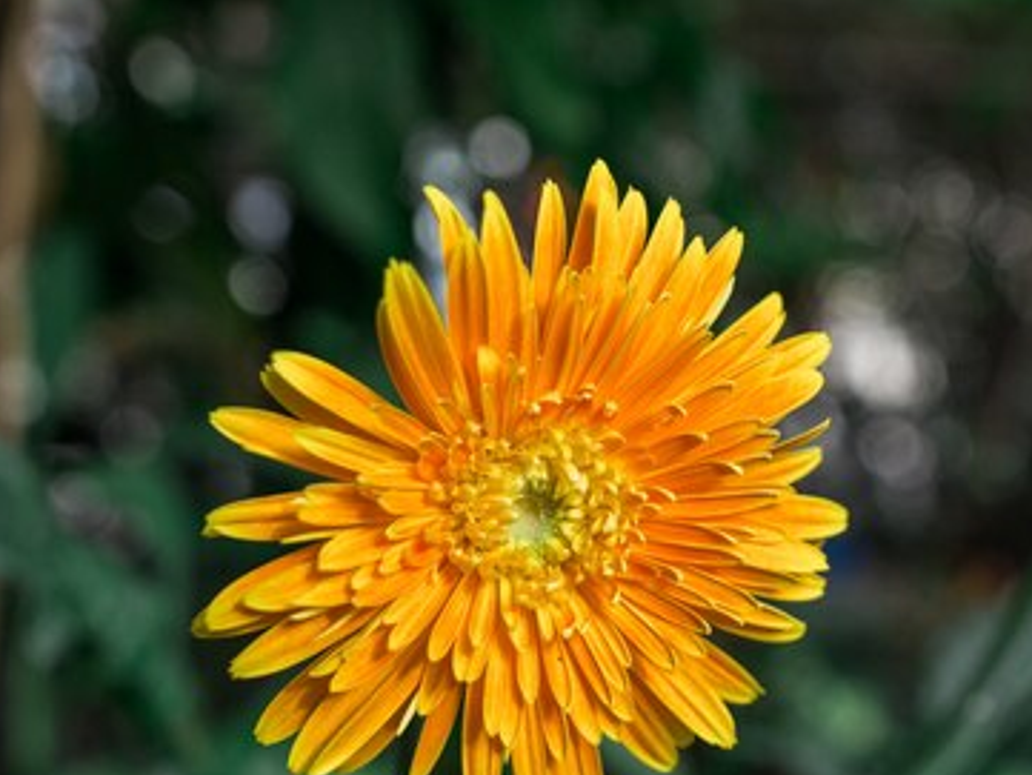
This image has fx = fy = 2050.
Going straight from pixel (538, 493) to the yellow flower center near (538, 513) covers 0.003 metres.
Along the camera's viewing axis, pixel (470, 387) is 0.263 metres out.
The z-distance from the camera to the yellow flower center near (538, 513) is 0.269 metres.
